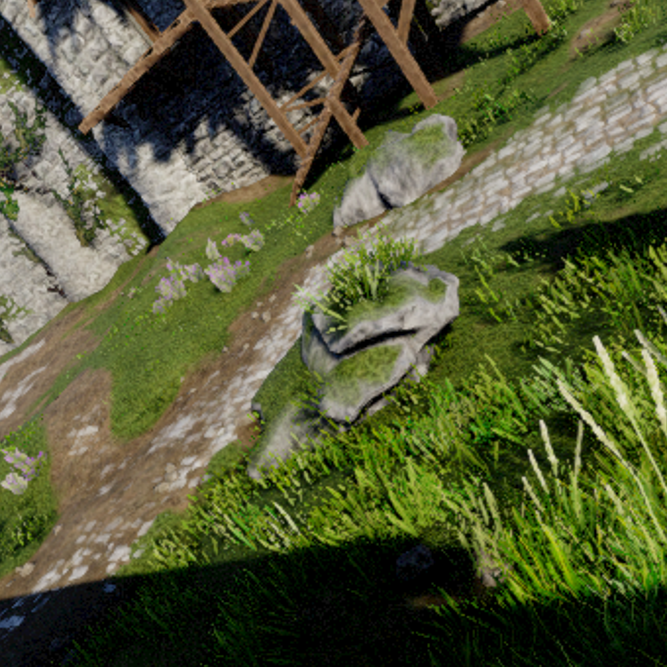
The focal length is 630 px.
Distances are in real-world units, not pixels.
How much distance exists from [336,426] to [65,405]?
1093cm

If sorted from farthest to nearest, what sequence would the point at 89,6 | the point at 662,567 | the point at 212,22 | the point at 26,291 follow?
the point at 26,291
the point at 89,6
the point at 212,22
the point at 662,567

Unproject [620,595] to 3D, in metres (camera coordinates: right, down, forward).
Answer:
(1.55, 1.45, 3.55)

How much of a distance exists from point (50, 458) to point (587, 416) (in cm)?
1457

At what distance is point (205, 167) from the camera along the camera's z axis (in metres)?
24.7

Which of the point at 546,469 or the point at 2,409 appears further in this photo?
the point at 2,409

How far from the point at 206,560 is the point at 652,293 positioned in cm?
552

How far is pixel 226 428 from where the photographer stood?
11366 millimetres

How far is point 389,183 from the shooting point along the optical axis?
14.6m

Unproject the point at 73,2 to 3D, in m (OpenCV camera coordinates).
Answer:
(-9.08, -11.35, 21.78)

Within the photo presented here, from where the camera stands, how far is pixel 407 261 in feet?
30.6

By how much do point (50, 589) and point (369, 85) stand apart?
17.5 metres

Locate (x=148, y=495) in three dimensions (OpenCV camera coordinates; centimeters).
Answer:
(-337, 295, 1081)

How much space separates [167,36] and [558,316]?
17304 millimetres

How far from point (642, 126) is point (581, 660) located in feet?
30.0

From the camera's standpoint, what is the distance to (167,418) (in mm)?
13677

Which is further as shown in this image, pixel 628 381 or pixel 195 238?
pixel 195 238

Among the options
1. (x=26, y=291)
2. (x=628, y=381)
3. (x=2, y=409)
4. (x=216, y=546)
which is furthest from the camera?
(x=26, y=291)

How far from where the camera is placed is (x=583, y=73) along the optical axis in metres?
13.3

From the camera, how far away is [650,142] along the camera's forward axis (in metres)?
10.0

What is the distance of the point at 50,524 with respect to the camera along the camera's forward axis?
1271cm

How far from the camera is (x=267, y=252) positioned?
1793cm
